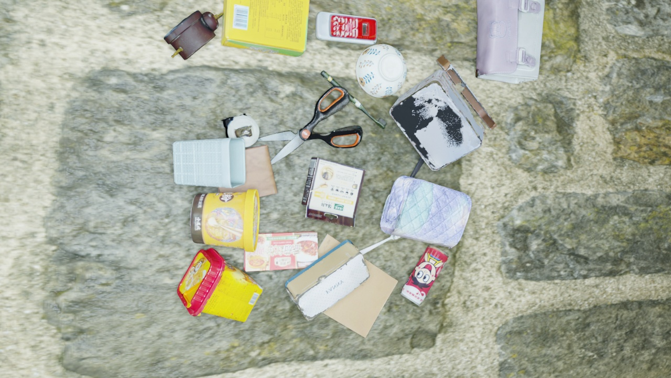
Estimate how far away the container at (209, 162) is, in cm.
88.8
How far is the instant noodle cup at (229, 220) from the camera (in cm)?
90.6
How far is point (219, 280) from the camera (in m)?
0.866
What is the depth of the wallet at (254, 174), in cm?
95.8
